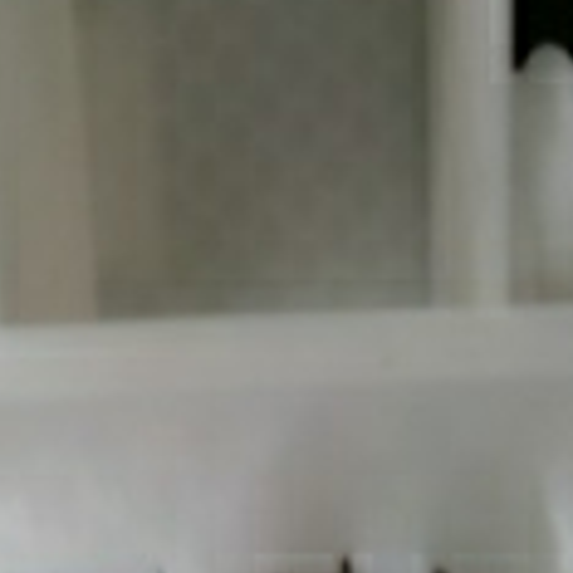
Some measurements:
Along the camera's viewing axis, pixel (x=22, y=306) is 0.105 meters out.
Pixel (x=428, y=124) has a depth from the camera of 0.130 meters.
The depth at pixel (x=565, y=71) is 0.097 meters.
Pixel (x=217, y=183) lies at roughly 0.134 meters from the camera.
The camera's distance to pixel (x=213, y=164) is greater than its distance to pixel (x=178, y=497) by 0.061 meters.
The segment joining pixel (x=428, y=124) and pixel (x=565, y=71) has a length of 0.035 meters.
Pixel (x=149, y=286) appears at a camera distance of 0.138 meters.
